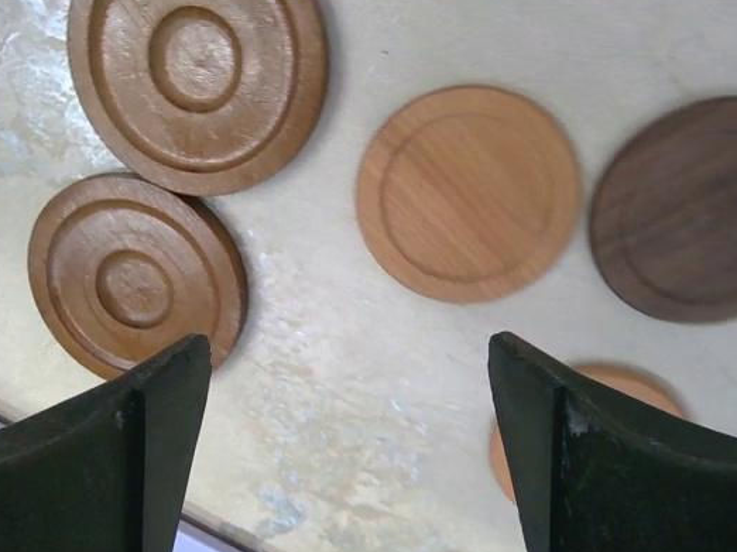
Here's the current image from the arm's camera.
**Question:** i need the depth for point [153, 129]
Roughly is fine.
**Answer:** 23 cm

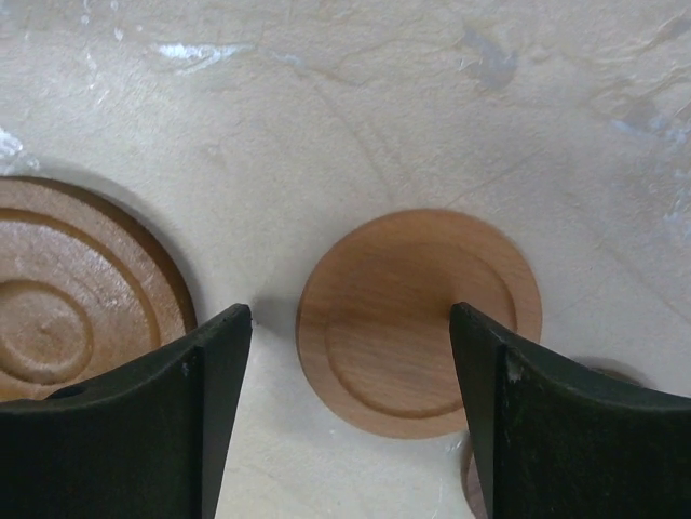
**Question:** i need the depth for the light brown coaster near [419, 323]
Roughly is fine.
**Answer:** 16 cm

